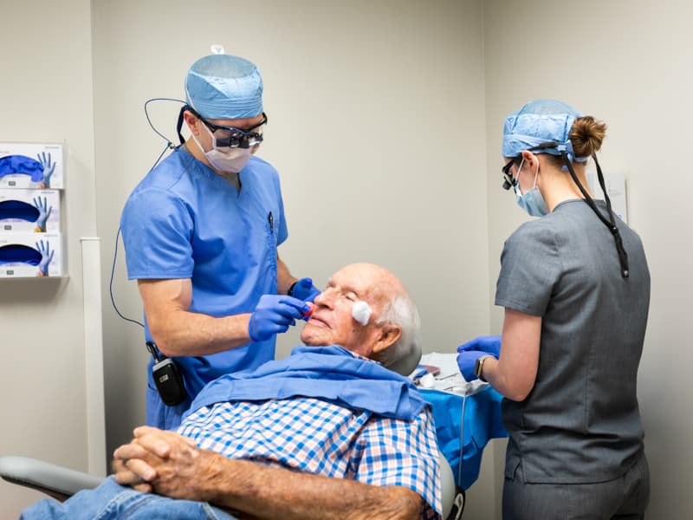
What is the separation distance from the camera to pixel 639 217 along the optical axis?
74.2 inches

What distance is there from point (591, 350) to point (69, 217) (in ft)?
5.64

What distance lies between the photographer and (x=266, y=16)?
2.52 metres

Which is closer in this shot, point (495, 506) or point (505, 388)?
point (505, 388)

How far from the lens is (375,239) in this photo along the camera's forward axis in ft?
8.91

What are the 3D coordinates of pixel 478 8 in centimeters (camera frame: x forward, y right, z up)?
(280, 59, 113)

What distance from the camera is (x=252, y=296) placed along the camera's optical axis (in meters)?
1.82

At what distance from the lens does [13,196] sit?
203cm

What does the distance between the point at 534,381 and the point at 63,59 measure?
183 centimetres

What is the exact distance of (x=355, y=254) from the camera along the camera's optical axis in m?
2.69

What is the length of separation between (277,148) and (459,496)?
158 cm

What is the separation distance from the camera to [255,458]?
1.20 metres

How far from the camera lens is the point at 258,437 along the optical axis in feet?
4.03

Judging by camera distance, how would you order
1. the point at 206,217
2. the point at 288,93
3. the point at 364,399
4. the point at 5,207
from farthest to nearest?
the point at 288,93 > the point at 5,207 > the point at 206,217 > the point at 364,399

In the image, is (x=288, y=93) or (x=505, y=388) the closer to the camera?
(x=505, y=388)

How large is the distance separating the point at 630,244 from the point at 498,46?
1.52 metres

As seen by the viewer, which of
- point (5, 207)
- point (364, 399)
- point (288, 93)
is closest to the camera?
point (364, 399)

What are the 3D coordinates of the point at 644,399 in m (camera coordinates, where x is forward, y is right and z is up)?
(1.89, 0.90, -0.42)

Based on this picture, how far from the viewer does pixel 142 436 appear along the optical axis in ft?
3.75

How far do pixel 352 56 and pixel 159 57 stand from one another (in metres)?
0.79

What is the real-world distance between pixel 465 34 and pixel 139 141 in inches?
58.5

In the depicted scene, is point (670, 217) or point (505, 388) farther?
point (670, 217)

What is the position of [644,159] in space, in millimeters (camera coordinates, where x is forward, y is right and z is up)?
(1856, 881, 299)
